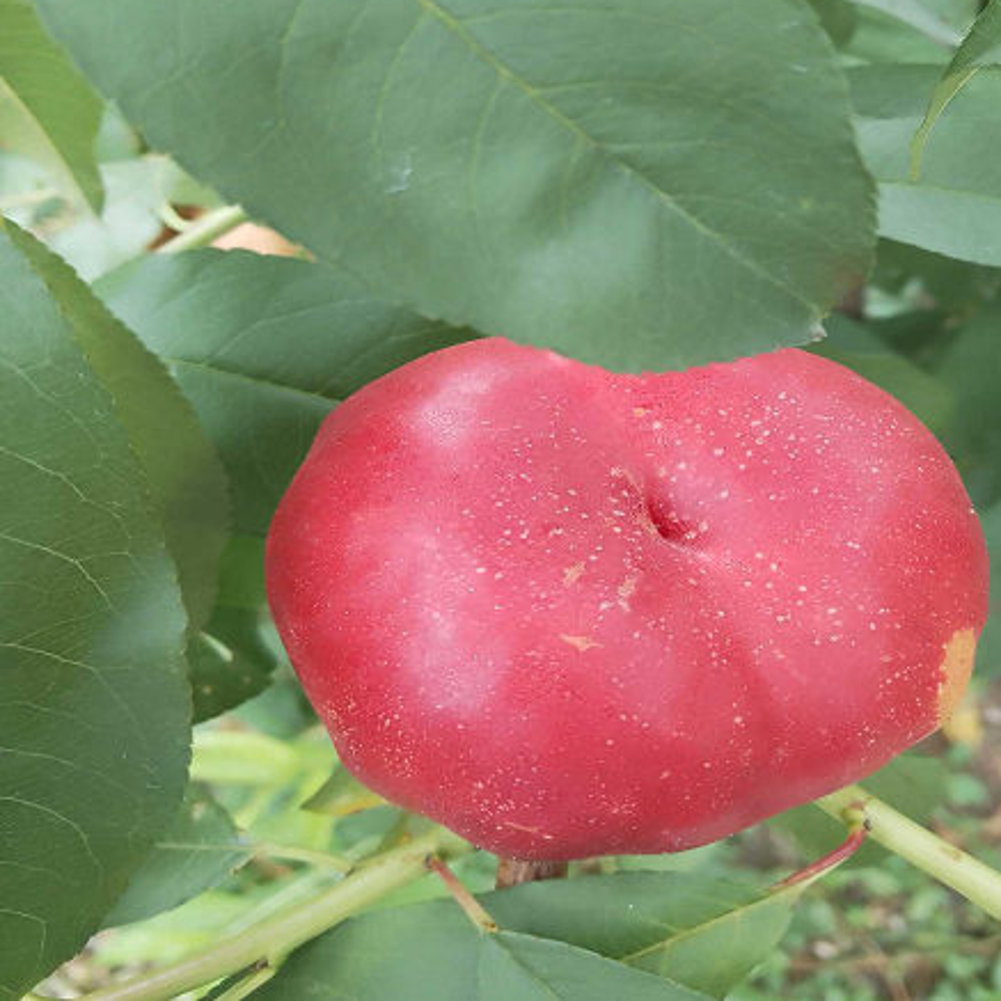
how long the red nectarine in real life
Use m. Reply in plain English.
I'd say 0.071 m.
